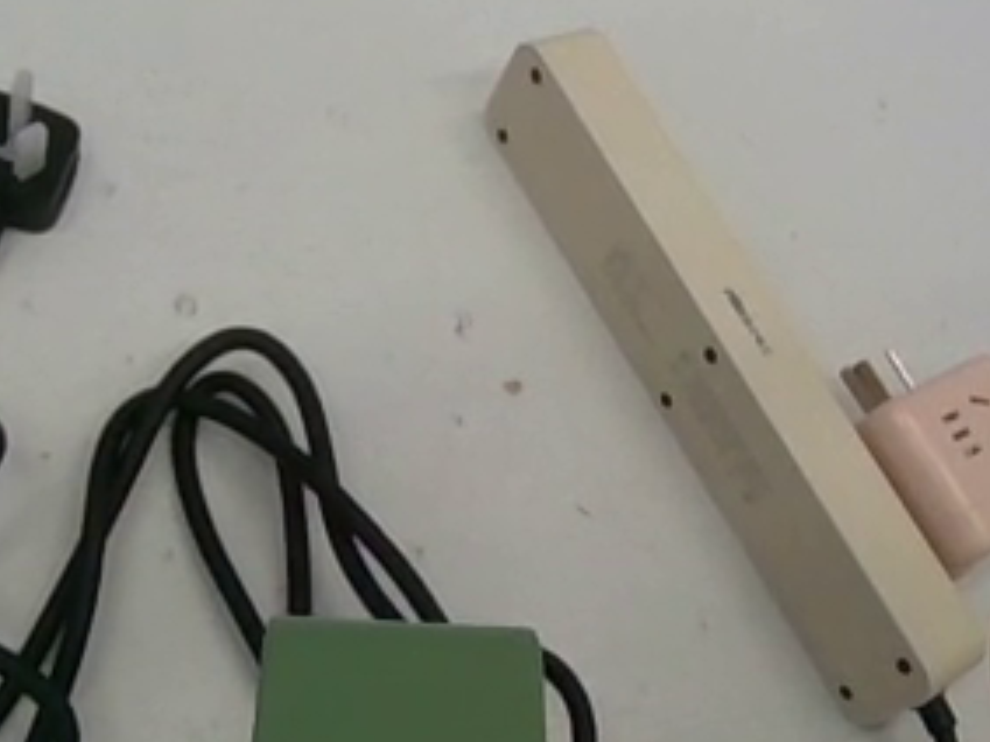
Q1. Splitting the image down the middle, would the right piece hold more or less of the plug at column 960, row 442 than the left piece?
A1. More

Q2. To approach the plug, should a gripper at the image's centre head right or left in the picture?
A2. Right

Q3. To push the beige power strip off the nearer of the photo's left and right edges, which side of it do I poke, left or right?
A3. Left

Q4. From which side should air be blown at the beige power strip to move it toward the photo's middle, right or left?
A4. Right

